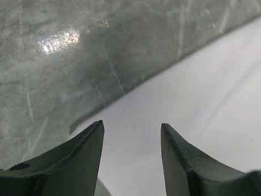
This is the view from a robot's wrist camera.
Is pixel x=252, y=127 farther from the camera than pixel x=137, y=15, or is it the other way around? pixel x=252, y=127
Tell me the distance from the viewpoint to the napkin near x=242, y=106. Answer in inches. 10.2 inches
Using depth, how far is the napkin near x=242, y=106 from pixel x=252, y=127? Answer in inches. 1.3 inches
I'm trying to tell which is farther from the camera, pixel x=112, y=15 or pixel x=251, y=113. pixel x=251, y=113
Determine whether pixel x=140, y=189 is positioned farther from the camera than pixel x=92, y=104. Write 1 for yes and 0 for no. 1
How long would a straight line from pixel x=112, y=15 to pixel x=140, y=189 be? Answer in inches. 7.9 inches
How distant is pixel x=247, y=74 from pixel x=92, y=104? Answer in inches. 7.1 inches
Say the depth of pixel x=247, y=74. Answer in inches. 9.9 inches
